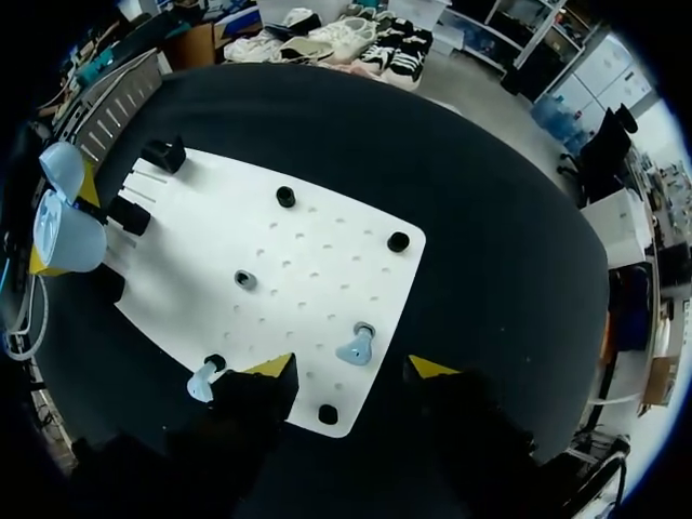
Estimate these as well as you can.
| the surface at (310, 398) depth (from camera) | 13 centimetres |
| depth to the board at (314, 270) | 14 centimetres |
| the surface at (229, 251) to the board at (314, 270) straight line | 6 centimetres |
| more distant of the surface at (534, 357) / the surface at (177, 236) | the surface at (534, 357) |
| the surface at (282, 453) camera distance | 13 centimetres |
